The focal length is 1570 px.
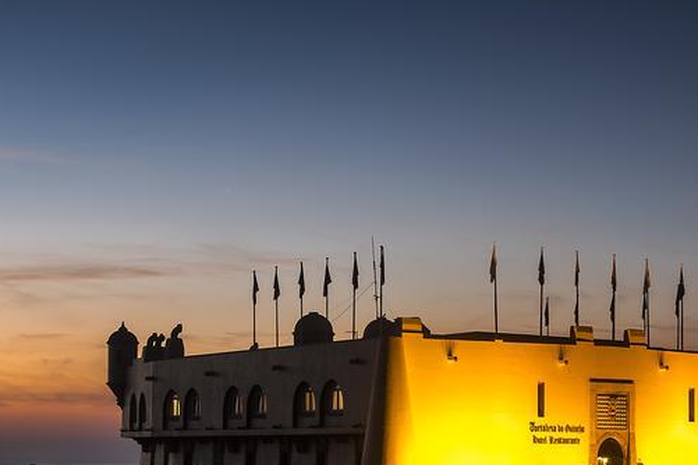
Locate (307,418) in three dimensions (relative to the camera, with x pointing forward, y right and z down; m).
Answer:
(74.95, -1.99, 8.88)

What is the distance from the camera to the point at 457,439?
71.1 meters

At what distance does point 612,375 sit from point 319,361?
13700 mm

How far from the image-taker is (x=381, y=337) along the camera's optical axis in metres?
70.3

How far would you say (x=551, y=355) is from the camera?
2879 inches

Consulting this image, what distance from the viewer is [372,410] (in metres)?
69.8

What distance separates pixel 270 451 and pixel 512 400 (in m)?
13.2

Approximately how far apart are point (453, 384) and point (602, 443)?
8260 mm

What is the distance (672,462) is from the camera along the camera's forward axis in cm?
7582

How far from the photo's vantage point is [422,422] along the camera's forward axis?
7026 cm

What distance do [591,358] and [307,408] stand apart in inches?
535

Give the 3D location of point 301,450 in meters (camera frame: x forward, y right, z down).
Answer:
(75.89, -2.28, 10.55)

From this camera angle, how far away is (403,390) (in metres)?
70.0

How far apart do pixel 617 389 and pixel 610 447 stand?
9.08ft

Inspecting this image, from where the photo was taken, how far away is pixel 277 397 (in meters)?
76.6

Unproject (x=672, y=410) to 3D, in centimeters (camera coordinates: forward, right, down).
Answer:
(7615, 1546, 852)

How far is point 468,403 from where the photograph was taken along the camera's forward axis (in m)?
71.3

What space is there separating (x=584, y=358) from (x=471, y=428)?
22.0ft
